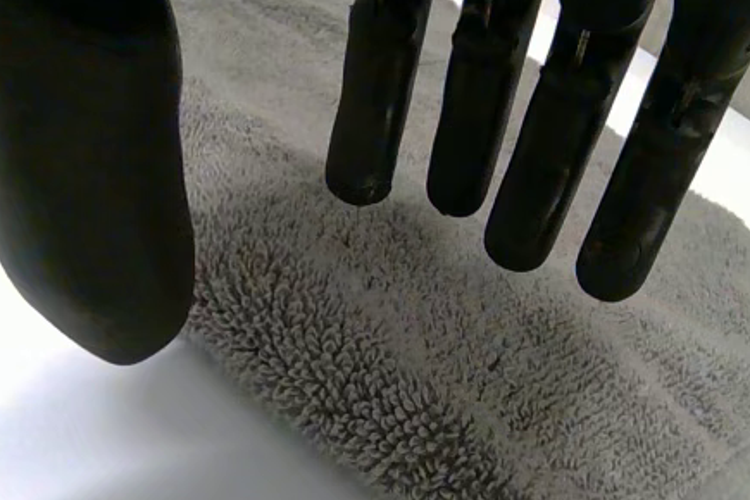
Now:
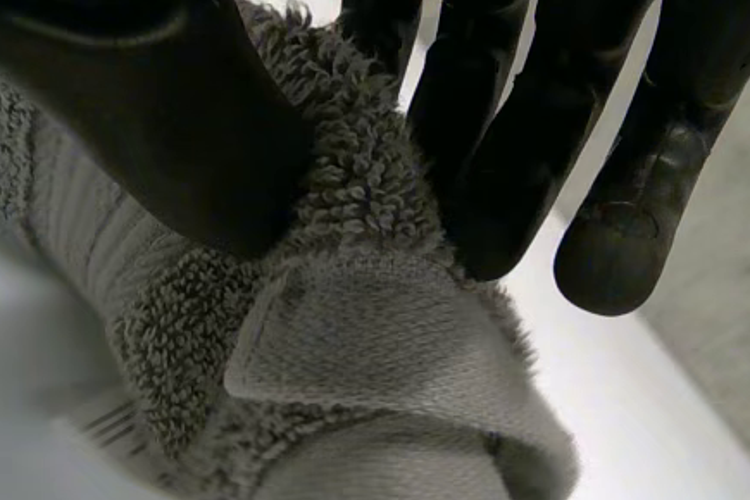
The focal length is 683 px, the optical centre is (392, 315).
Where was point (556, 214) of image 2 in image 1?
out of view
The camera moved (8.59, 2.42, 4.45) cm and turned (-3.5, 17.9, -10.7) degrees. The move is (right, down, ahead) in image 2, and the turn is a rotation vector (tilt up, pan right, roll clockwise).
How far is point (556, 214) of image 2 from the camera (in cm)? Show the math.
Match in image 1: out of view, so can't triangulate
Estimated depth ~ 66.3 cm
